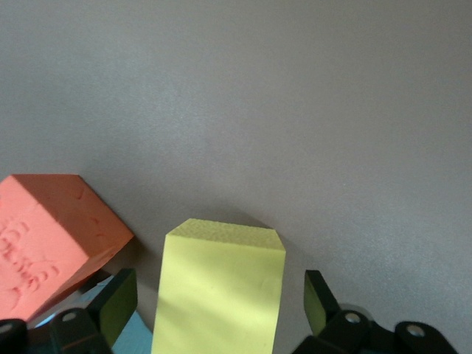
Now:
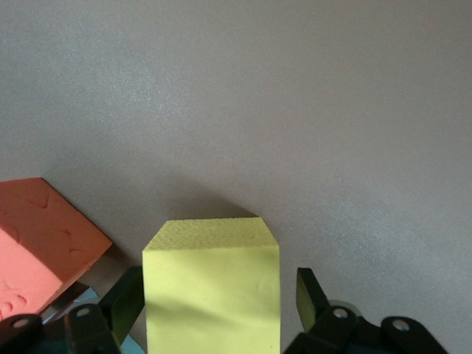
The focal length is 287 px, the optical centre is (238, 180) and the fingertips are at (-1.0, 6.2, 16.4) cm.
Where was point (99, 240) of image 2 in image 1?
[123, 231]
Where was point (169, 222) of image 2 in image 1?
[191, 219]
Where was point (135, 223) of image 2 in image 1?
[154, 218]
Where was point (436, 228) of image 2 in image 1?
[445, 236]
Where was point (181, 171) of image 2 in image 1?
[197, 173]
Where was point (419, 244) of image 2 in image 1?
[426, 251]
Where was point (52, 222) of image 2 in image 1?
[84, 211]
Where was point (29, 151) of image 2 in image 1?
[70, 152]
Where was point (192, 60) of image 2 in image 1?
[211, 75]
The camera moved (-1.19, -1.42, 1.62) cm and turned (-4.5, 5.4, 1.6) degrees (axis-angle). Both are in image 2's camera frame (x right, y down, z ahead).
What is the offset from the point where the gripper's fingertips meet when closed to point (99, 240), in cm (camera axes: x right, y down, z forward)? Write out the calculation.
Match in image 1: (123, 231)
Lens distortion: small
Corrected for the turn = (123, 231) rotated by (4.5, -5.4, -1.6) degrees = (93, 213)
Shift in y = 213 - 240 = -27 px
Pixels from centre = 213 - 180 = 33 px
Depth = (focal length × move down - pixels from centre × move ahead) / shift = (287 × (-1.42) - 33 × 1.62) / (-27) = (-407.54 - 53.46) / (-27) = -461 / (-27) = 17.1 cm
Right of the camera = (x - centre x) × depth / focal length = (99 - 238) × 17.1 / 287 = -8.3 cm
Down from the camera = (y - centre y) × depth / focal length = (240 - 180) × 17.1 / 287 = 3.6 cm
From the fingertips = (right, down, depth) - fingertips = (-8.3, 3.6, 17.1) - (-1.0, 6.2, 16.4) = (-7.3, -2.6, 0.7) cm
Between the fingers? no
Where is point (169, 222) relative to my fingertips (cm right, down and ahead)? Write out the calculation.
Match in image 1: (191, 219)
Lens distortion: small
Corrected for the turn = (191, 219) rotated by (4.5, -5.4, -1.6) degrees = (164, 198)
Shift in y = 198 - 222 = -24 px
Pixels from centre = 198 - 180 = 18 px
Depth = (focal length × move down - pixels from centre × move ahead) / shift = (287 × (-1.42) - 18 × 1.62) / (-24) = (-407.54 - 29.16) / (-24) = -436.7 / (-24) = 18.2 cm
Right of the camera = (x - centre x) × depth / focal length = (169 - 238) × 18.2 / 287 = -4.4 cm
Down from the camera = (y - centre y) × depth / focal length = (222 - 180) × 18.2 / 287 = 2.7 cm
From the fingertips = (right, down, depth) - fingertips = (-4.4, 2.7, 18.2) - (-1.0, 6.2, 16.4) = (-3.4, -3.5, 1.8) cm
Between the fingers? no
